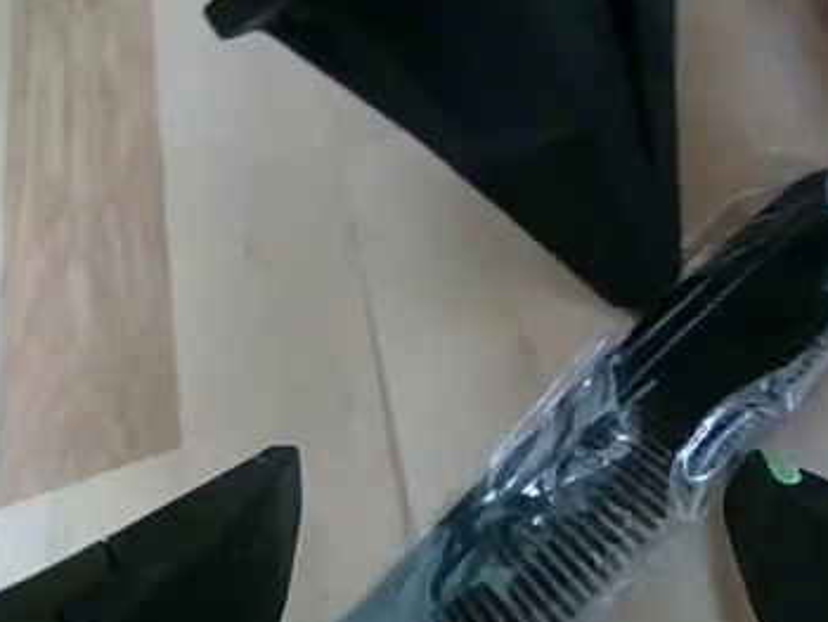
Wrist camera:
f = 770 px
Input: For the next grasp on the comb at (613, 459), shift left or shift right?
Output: right
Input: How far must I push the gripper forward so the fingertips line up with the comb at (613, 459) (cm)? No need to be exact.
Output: 1
